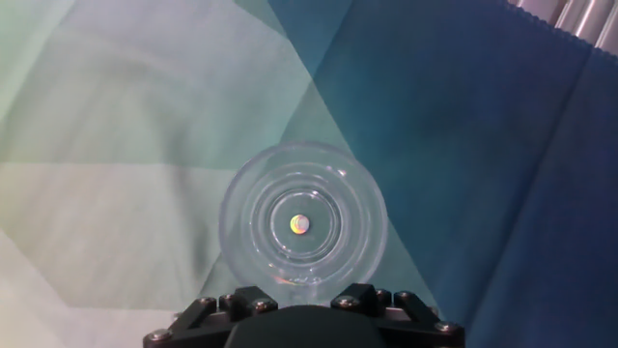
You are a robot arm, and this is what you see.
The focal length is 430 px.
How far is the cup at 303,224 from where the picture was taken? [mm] 355
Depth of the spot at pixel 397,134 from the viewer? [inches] 14.6
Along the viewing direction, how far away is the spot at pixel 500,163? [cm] 36.9
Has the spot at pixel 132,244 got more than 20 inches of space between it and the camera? no
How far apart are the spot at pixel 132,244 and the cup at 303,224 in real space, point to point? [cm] 13.7
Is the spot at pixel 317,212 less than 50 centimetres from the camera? yes
